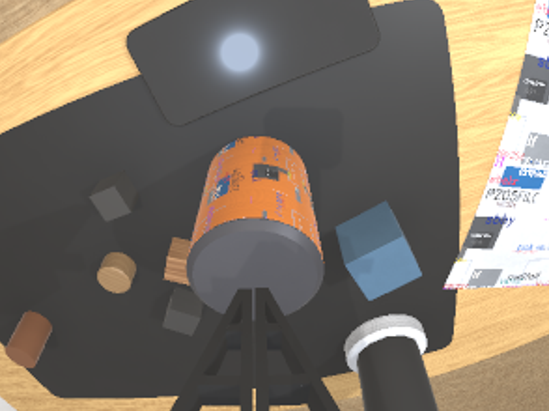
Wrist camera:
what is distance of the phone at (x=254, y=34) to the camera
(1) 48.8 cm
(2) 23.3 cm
2

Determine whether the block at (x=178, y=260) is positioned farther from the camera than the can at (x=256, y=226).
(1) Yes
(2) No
1

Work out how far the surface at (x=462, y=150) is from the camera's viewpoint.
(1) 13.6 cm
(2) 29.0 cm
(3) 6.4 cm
2

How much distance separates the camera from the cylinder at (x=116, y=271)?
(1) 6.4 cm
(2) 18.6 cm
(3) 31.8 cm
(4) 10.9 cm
3

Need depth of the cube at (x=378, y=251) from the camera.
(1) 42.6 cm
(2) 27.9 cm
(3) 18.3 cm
2

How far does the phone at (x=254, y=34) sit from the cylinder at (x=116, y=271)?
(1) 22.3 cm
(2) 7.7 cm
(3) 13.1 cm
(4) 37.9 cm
1

